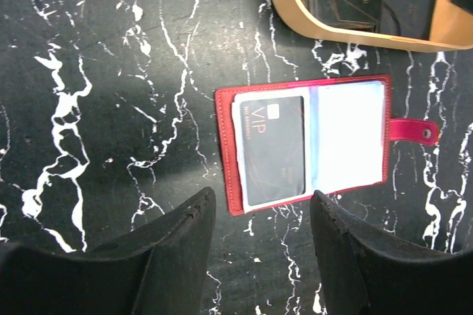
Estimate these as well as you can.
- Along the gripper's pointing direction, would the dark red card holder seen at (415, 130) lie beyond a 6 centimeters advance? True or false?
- True.
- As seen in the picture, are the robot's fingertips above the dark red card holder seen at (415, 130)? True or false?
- False.
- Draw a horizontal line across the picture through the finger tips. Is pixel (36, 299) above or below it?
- Below.
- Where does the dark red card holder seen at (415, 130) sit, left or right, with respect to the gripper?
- Right.
